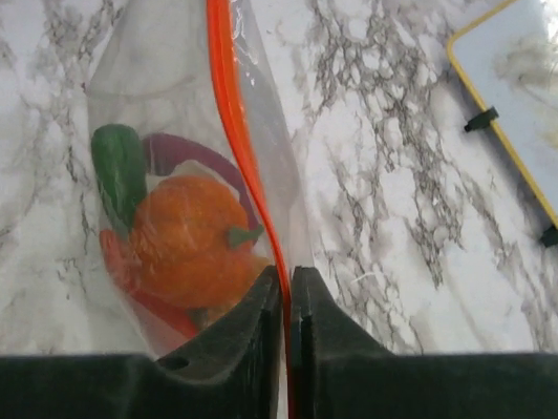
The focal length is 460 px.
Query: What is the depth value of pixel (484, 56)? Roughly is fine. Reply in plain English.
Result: From where the picture was taken, pixel (484, 56) is about 49cm away.
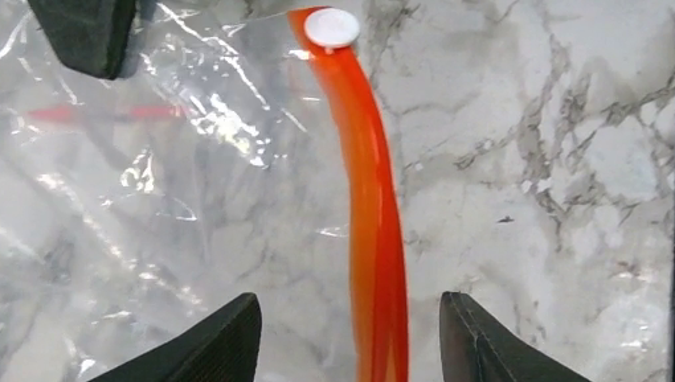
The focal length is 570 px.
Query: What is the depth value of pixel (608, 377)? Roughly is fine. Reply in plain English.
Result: From where the picture was taken, pixel (608, 377) is about 28cm away.
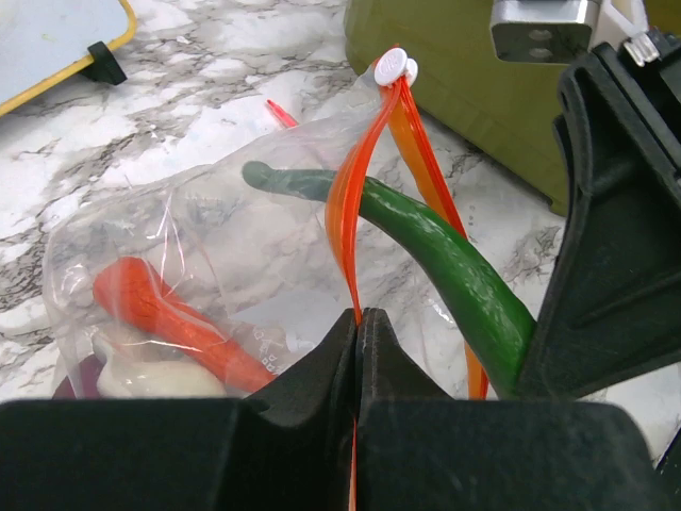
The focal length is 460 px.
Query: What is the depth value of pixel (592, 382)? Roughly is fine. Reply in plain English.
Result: From where the picture was taken, pixel (592, 382) is about 15cm away.
